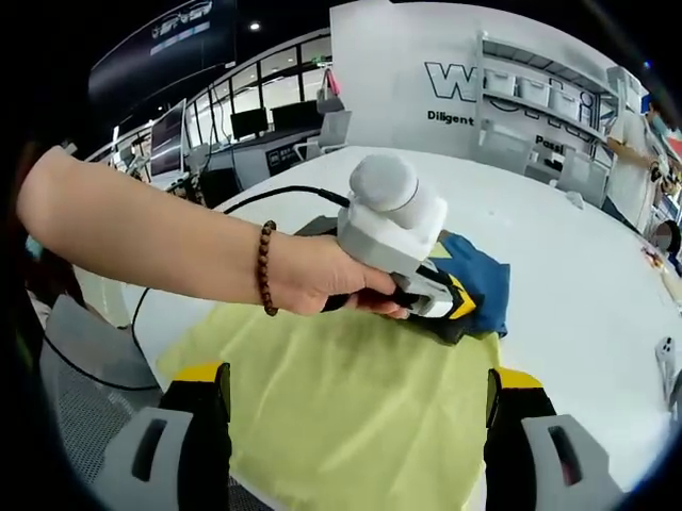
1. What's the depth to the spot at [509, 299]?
25.0 cm
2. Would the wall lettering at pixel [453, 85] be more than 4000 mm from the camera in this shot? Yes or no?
no
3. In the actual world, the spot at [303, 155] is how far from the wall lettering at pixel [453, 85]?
189.6 cm
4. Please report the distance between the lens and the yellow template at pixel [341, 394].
18.2 cm
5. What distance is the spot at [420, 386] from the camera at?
18.1 cm
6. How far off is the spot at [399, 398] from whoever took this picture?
17.5 cm
